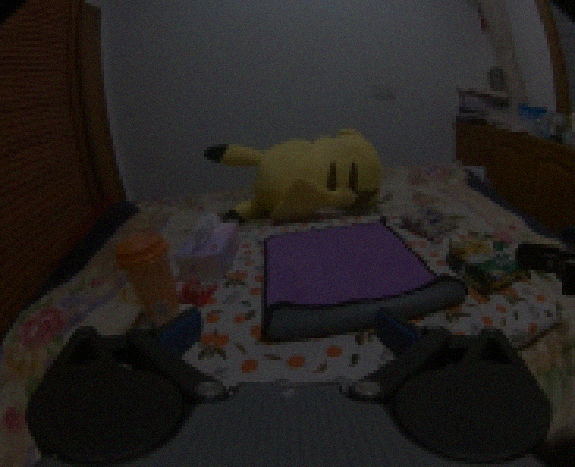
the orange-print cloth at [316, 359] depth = 30.5 centimeters
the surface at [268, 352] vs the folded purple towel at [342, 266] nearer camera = the surface at [268, 352]
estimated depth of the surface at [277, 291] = 43.0 centimeters
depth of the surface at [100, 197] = 81.2 centimeters
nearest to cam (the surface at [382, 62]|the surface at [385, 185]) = the surface at [385, 185]
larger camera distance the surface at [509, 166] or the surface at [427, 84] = the surface at [427, 84]
